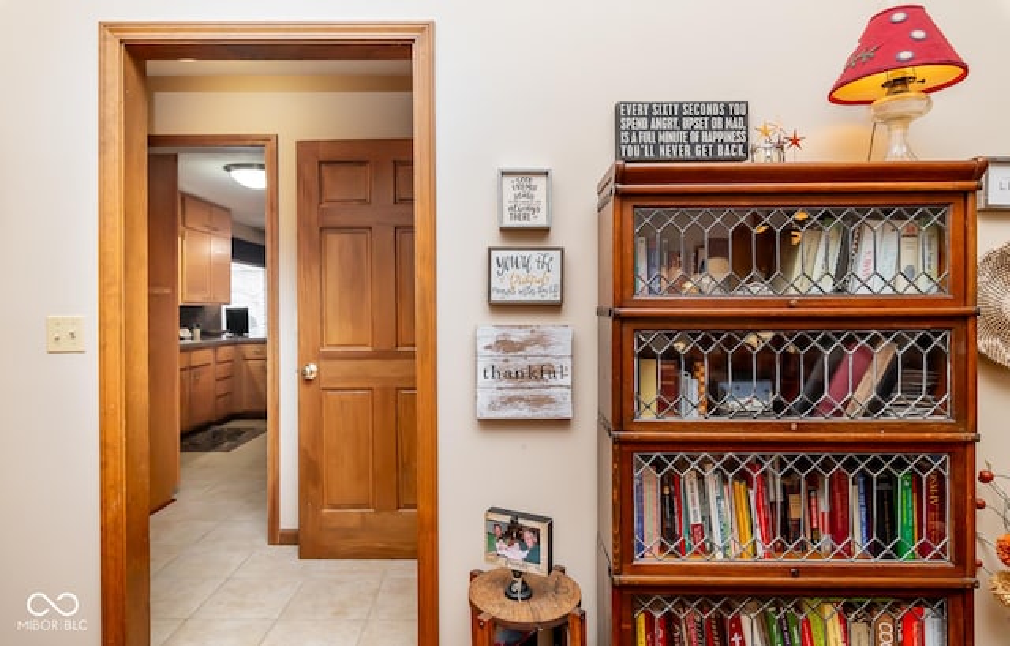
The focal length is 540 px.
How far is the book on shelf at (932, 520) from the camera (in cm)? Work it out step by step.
Endpoints: (935, 470), (932, 558)
Physical size ≈ 23.8 cm
Apparent size = √((935 - 932)² + (558 - 470)²) = 88 px
Depth = focal length · physical size / apparent size = 540 · 23.8 / 88 = 146.0 cm
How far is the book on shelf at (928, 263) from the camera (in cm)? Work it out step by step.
Endpoints: (930, 225), (928, 293)
Physical size ≈ 18.1 cm
Apparent size = √((930 - 928)² + (293 - 225)²) = 68 px
Depth = focal length · physical size / apparent size = 540 · 18.1 / 68 = 143.7 cm
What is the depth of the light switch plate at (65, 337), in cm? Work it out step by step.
Endpoints: (45, 334), (84, 334)
Physical size ≈ 12.6 cm
Apparent size = 84 - 45 = 39 px
Depth = focal length · physical size / apparent size = 540 · 12.6 / 39 = 174.5 cm
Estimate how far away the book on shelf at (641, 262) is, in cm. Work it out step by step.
Endpoints: (640, 236), (642, 295)
Physical size ≈ 16.4 cm
Apparent size = √((642 - 640)² + (295 - 236)²) = 59 px
Depth = focal length · physical size / apparent size = 540 · 16.4 / 59 = 150.1 cm
